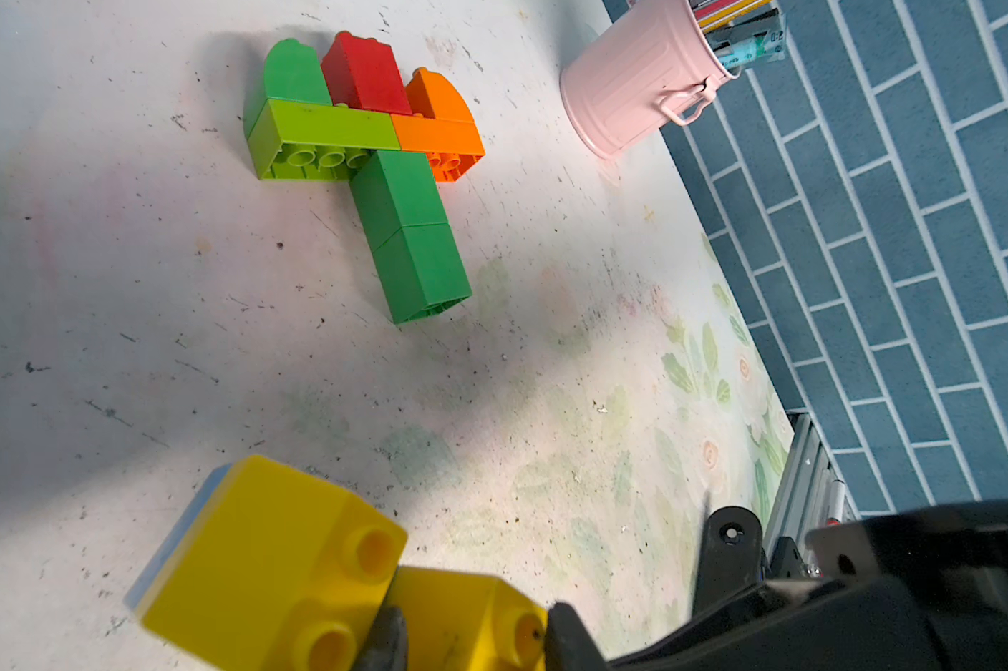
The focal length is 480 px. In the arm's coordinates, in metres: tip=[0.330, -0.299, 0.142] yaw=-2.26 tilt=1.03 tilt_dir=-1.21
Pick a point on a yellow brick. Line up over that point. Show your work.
Yellow brick: pixel (475, 649)
Spot straight below the gripper: (476, 613)
Error right in the picture ≈ -0.009 m
Error up in the picture ≈ -0.003 m
Picture right, in the arm's axes = (cos(yaw), sin(yaw)) = (cos(-2.26), sin(-2.26)) = (-0.636, -0.772)
Picture up, in the arm's axes = (-sin(yaw), cos(yaw)) = (0.772, -0.636)
Move = error right × picture right + error up × picture up = -0.009 × (-0.636, -0.772) + (-0.003) × (0.772, -0.636) = (0.003, 0.009) m
New position = tip + move = (0.330, -0.299) + (0.003, 0.009) = (0.333, -0.290) m
Distance to move = √(0.003² + 0.009²) = 0.009 m
Lined up already (within 0.02 m)? 0.009 < 0.02, so yes
